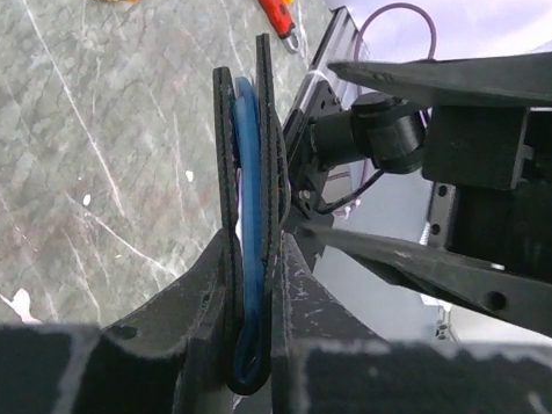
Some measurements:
Measured in 3D, the distance from the surface at (97, 218) to the surface at (321, 128) is 31.0 cm.
The camera is separated from the surface at (336, 204) by 61.1 cm.
The surface at (97, 218) is at a depth of 35.4 cm.
Of the surface at (55, 100) and the surface at (321, 128), the lower depth value goes to the surface at (55, 100).
Of the pair the surface at (152, 183) and the surface at (194, 320), the one farther out is the surface at (152, 183).
Along the camera's viewing axis, the surface at (114, 219) is 36.5 cm out.
